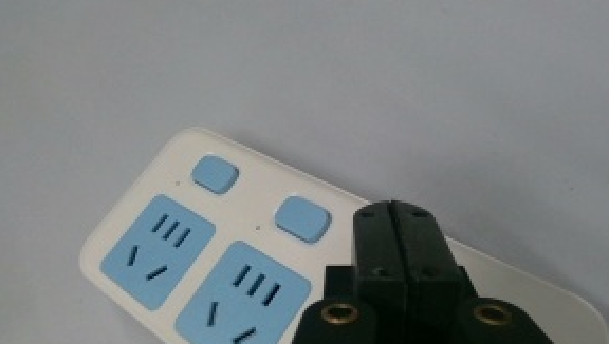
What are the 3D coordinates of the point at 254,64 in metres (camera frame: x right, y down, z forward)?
(-0.025, -0.055, 0.243)

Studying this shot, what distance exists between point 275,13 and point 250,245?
15.6 centimetres

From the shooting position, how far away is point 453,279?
0.07m

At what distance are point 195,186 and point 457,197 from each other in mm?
96

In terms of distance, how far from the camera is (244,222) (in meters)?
0.15

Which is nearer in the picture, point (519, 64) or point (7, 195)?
point (519, 64)

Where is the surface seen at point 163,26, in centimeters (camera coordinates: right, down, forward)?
(-8.3, -8.7, 29.0)

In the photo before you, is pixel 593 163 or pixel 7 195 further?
pixel 7 195

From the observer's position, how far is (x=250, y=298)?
13.9cm

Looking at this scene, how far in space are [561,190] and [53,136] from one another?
0.843ft

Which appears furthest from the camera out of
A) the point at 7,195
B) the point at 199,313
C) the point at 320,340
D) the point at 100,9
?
the point at 100,9

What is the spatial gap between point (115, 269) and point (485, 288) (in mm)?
123

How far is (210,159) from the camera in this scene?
0.17 meters

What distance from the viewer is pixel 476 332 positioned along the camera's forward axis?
0.06 meters

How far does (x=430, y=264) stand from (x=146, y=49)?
0.823ft

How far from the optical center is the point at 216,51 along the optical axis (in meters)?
0.26

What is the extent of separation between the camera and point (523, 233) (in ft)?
0.49

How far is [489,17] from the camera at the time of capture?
8.04 inches

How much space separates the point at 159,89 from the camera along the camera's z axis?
10.16 inches

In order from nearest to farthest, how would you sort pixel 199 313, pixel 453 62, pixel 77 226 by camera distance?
1. pixel 199 313
2. pixel 453 62
3. pixel 77 226

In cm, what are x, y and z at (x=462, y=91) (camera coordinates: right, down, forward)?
(6.5, -3.3, 18.8)

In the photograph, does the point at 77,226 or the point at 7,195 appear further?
the point at 7,195

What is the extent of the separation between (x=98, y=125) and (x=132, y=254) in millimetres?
121
